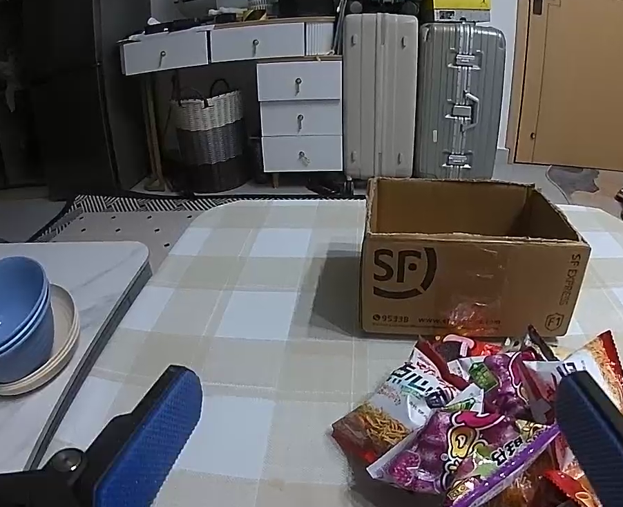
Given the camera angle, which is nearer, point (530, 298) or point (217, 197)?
point (530, 298)

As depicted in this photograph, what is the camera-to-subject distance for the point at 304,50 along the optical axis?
153.7cm

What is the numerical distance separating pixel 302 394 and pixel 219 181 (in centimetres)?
162.4

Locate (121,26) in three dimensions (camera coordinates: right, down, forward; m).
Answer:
(-0.915, -1.014, 1.620)

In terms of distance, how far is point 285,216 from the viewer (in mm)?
612

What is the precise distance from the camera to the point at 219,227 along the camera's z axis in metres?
0.588

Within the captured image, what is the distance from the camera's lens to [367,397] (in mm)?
323

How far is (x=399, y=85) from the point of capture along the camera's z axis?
5.076 ft

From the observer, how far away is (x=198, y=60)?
153.3 cm

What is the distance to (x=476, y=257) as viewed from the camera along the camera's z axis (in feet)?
1.050

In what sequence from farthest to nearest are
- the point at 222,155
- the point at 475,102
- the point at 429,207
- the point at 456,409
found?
1. the point at 222,155
2. the point at 475,102
3. the point at 429,207
4. the point at 456,409

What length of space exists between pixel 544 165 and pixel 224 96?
174.2 cm

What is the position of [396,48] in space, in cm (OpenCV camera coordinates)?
(30.4, -78.4, 147.6)

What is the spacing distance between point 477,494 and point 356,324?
0.232m

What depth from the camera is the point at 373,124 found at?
64.72 inches

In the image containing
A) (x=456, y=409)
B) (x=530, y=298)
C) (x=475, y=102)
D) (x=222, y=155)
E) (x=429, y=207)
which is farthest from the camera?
(x=222, y=155)

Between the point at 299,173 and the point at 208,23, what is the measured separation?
772mm

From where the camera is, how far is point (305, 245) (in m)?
0.536

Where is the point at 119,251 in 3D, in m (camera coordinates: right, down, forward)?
(-0.353, -0.003, 0.725)

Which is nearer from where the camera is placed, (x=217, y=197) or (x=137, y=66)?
(x=137, y=66)

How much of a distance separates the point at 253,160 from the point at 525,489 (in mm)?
1844

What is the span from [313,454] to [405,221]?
0.274m

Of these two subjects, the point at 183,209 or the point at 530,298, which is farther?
the point at 183,209
